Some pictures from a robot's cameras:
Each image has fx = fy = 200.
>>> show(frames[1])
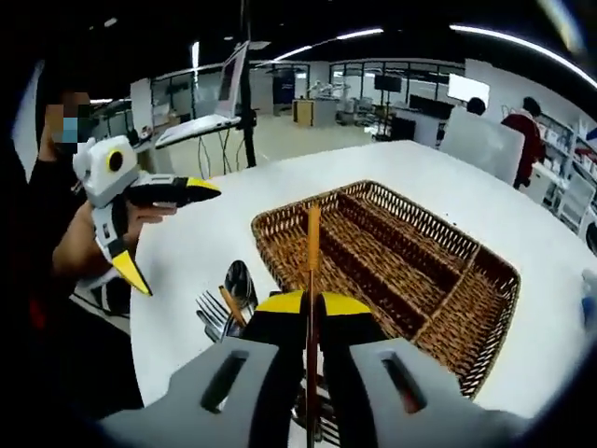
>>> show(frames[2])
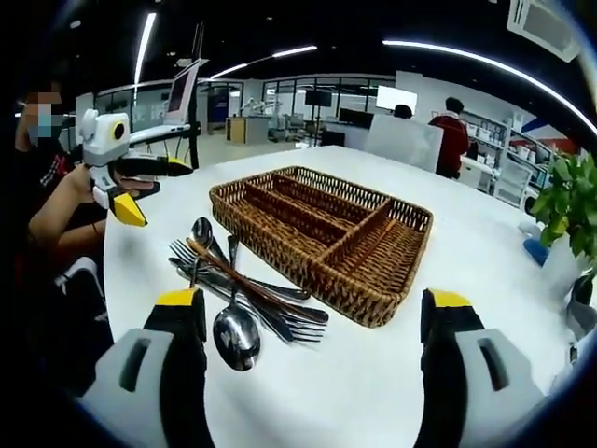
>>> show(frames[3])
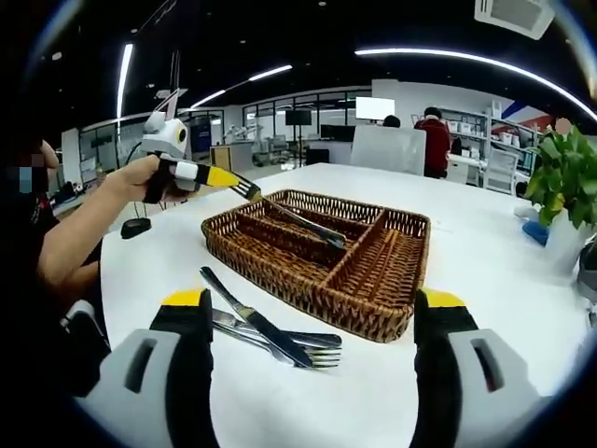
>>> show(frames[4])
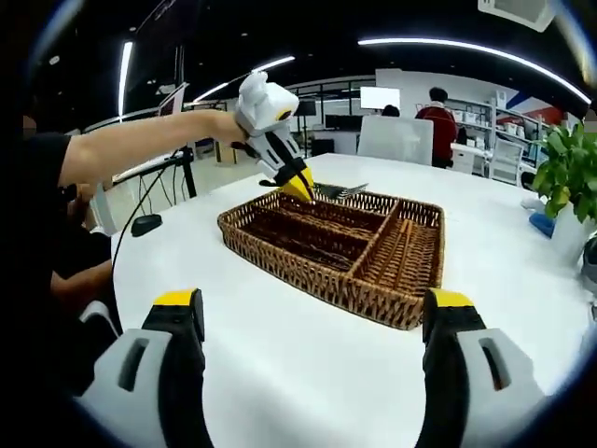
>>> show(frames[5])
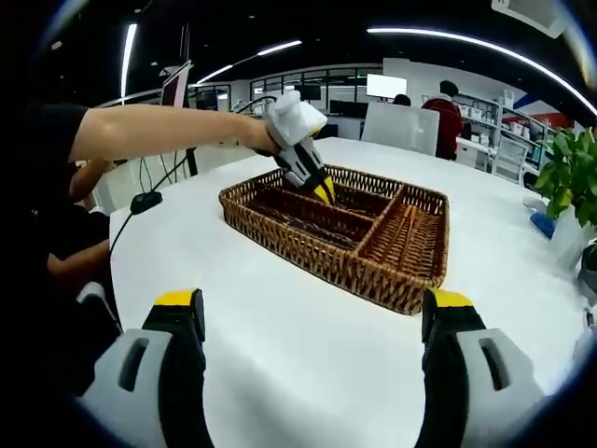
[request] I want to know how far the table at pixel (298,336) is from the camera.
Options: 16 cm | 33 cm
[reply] 16 cm
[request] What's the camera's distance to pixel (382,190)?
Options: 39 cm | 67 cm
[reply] 39 cm
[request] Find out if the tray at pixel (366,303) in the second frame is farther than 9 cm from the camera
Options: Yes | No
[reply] Yes
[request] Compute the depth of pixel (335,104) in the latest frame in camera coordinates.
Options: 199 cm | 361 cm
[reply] 361 cm
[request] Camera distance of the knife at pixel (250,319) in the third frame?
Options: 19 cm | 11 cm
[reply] 19 cm
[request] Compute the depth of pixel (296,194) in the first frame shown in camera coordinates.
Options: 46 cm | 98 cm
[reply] 46 cm
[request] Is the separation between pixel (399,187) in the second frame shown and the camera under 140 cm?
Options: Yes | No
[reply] Yes
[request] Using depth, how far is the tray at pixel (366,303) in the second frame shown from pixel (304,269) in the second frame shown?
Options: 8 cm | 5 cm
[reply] 8 cm
